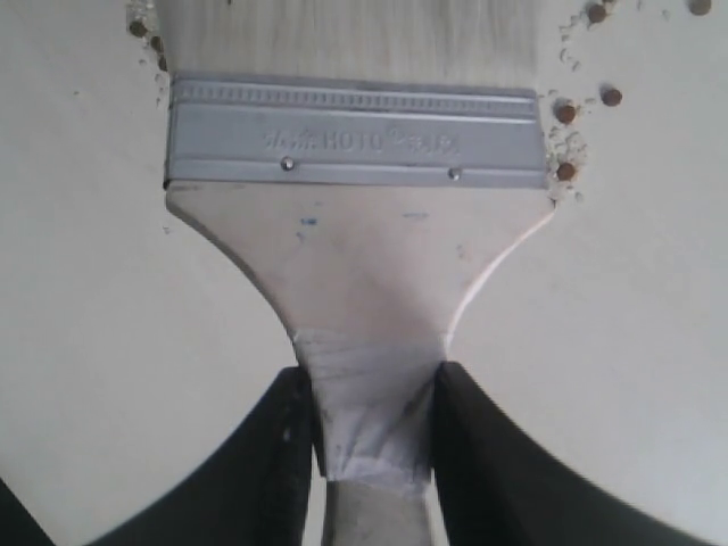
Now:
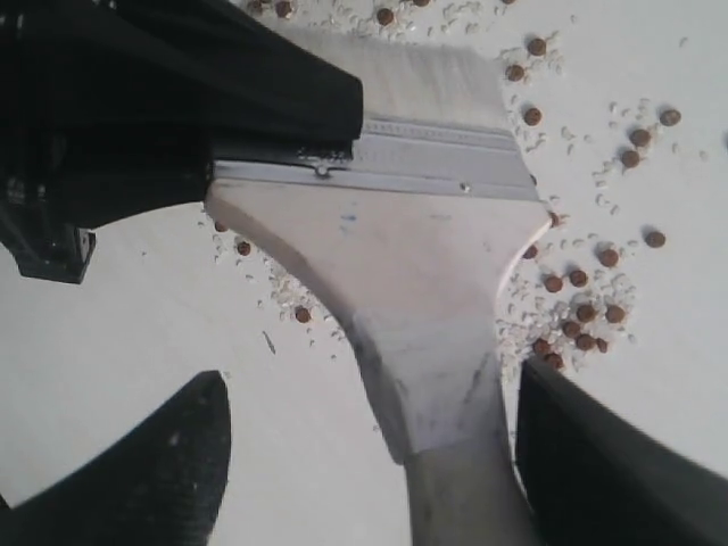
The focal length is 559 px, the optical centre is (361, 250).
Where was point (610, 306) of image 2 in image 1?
[562, 164]
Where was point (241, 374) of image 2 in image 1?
[182, 229]
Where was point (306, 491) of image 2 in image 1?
[245, 349]
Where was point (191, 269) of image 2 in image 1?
[129, 112]
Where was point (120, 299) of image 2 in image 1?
[46, 143]
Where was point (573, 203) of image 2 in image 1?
[537, 57]
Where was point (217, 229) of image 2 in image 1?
[161, 69]
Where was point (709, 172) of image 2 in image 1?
[669, 32]
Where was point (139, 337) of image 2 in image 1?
[67, 186]
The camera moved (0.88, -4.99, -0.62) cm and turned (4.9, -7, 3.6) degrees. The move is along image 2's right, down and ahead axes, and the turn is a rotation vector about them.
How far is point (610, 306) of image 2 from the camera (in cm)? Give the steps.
In image 1: (562, 164)
Lens distortion: small
Corrected for the turn = (562, 164) rotated by (-4.9, 7, -3.6) degrees = (636, 194)
Disparity in y = 194 - 306 = -112 px
Pixels from centre = 194 - 250 = -56 px
Depth = (focal length * move down - pixels from centre * move ahead) / disparity = (559 * (-4.99) - (-56) * (-0.62)) / (-112) = (-2789.41 - 34.72) / (-112) = -2824.13 / (-112) = 25.2 cm
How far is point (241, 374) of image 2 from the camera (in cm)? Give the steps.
In image 1: (182, 229)
Lens distortion: small
Corrected for the turn = (182, 229) rotated by (-4.9, 7, -3.6) degrees = (255, 286)
Disparity in y = 286 - 374 = -88 px
Pixels from centre = 286 - 250 = 36 px
Depth = (focal length * move down - pixels from centre * move ahead) / disparity = (559 * (-4.99) - 36 * (-0.62)) / (-88) = (-2789.41 - (-22.32)) / (-88) = -2767.09 / (-88) = 31.4 cm
